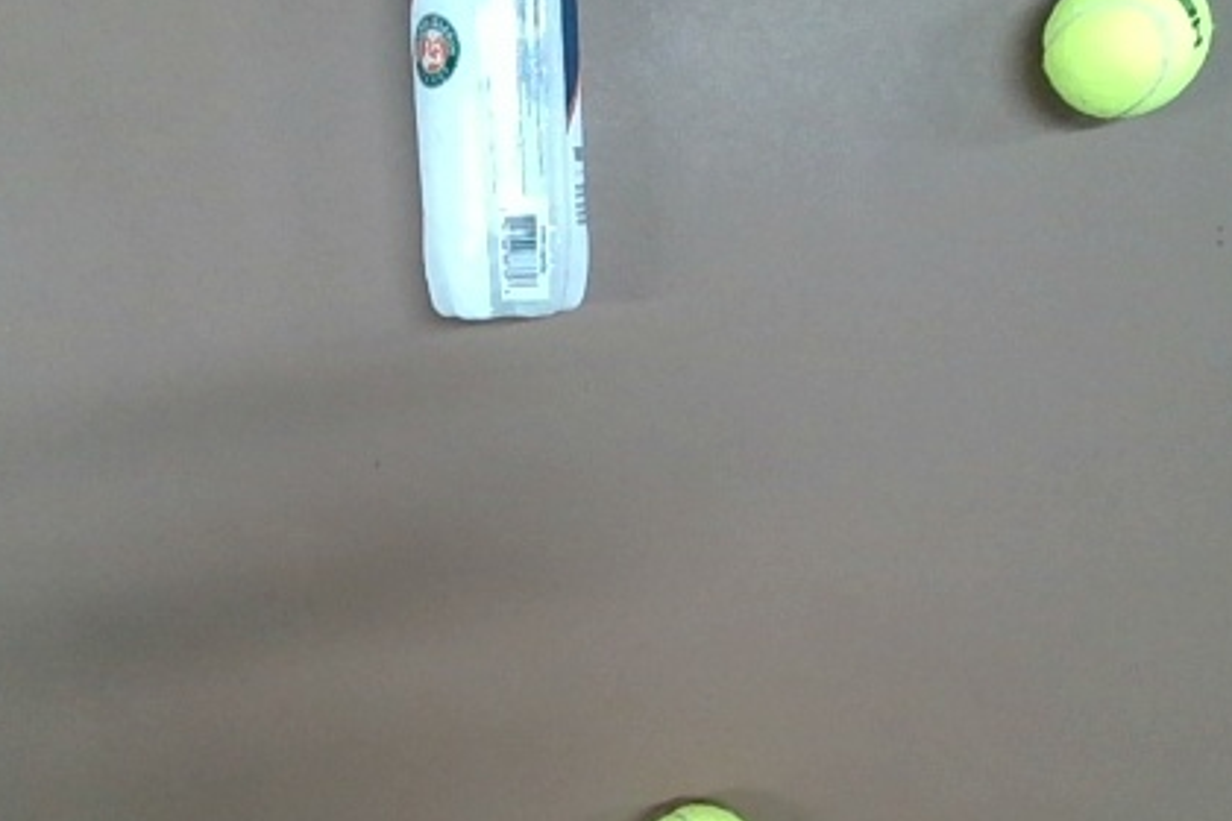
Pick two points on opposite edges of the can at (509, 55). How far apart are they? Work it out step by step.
Physical span ~ 7.1 cm
Edge pixels: (412, 60), (579, 52)
Span in the image = sqrt((579 - 412)**2 + (60 - 52)**2) = 167 px
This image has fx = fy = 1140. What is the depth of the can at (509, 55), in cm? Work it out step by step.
Distance from the camera = focal length * physical span / span in the image = 1140 * 7.1 / 167 = 48.5 cm
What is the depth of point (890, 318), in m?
0.561
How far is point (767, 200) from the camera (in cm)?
54.9
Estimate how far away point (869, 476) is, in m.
0.580
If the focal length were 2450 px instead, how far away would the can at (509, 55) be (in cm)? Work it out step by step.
Distance from the camera = focal length * physical span / span in the image = 2450 * 7.1 / 167 = 104.2 cm
